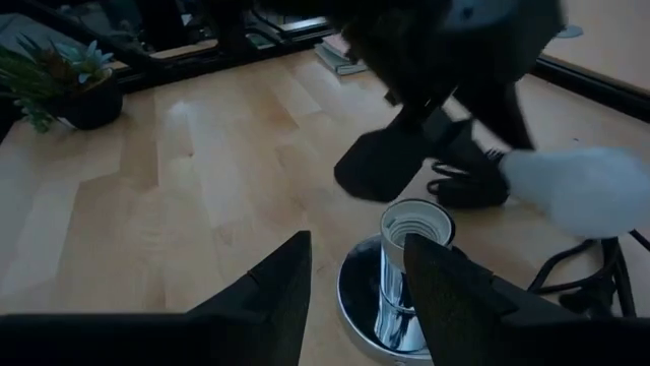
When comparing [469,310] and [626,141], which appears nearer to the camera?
[469,310]

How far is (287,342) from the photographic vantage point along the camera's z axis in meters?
0.070

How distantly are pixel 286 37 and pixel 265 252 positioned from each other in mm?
470

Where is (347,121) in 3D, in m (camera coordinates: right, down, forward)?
(0.026, -0.079, 0.417)

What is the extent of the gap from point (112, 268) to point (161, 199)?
3.26 inches

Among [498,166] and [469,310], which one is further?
[498,166]

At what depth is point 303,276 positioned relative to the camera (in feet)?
0.274

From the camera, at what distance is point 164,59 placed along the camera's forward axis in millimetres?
554

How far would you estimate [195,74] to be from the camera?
1.835 ft

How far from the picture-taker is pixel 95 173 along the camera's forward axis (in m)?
0.379

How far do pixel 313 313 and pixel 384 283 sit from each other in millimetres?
55

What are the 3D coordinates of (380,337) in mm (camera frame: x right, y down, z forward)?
(32, 93, 201)

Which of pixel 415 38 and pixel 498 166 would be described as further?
pixel 498 166

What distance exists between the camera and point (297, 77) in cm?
52.5

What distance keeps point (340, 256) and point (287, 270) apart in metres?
0.195

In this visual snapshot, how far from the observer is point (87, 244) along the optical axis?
0.975 ft

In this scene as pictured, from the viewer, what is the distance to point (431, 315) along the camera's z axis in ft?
0.276

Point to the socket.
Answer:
(392, 250)
